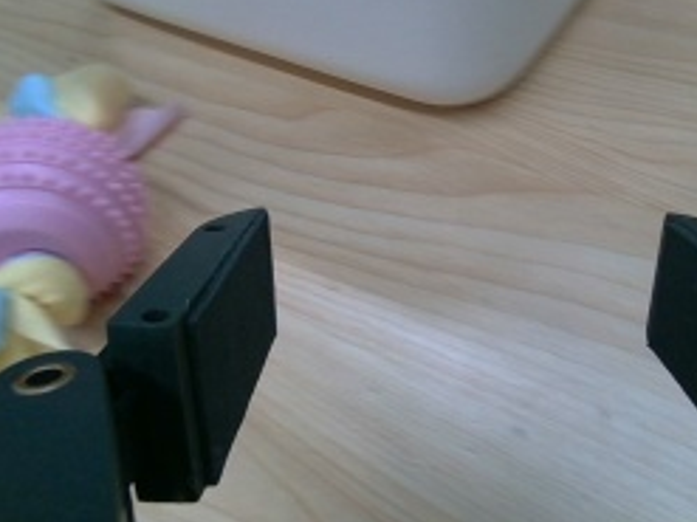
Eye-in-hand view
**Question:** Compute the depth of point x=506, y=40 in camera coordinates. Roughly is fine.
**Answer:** The camera is 20 cm from point x=506, y=40.

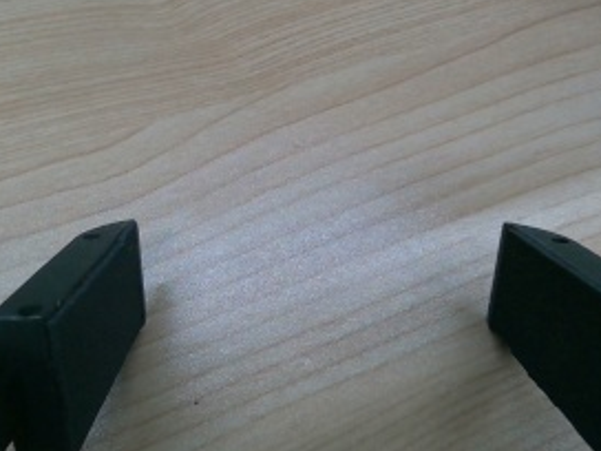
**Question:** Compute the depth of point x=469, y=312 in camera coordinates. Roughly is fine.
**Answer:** The camera is 11 cm from point x=469, y=312.

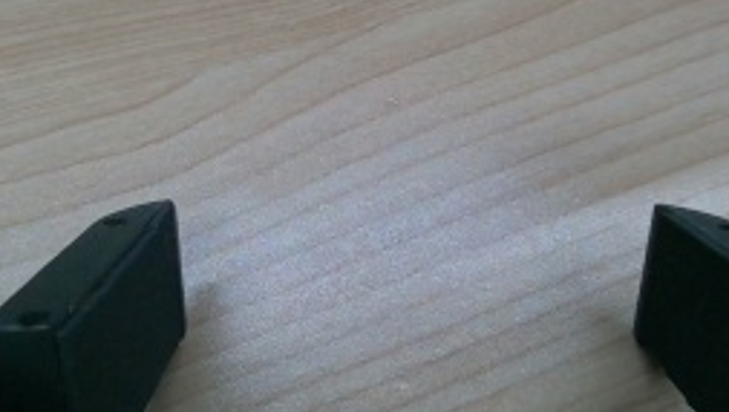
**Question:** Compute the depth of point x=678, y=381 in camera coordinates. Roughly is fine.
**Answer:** The camera is 9 cm from point x=678, y=381.

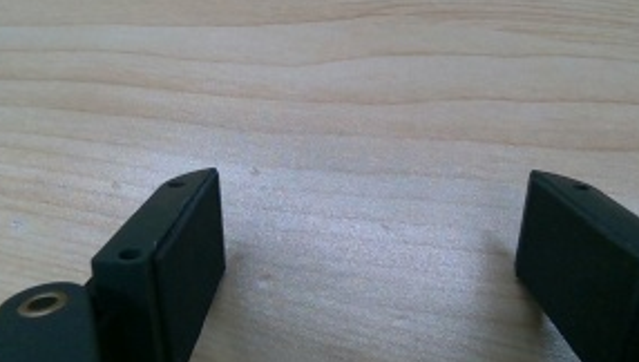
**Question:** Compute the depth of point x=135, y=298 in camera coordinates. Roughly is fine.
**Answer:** The camera is 6 cm from point x=135, y=298.

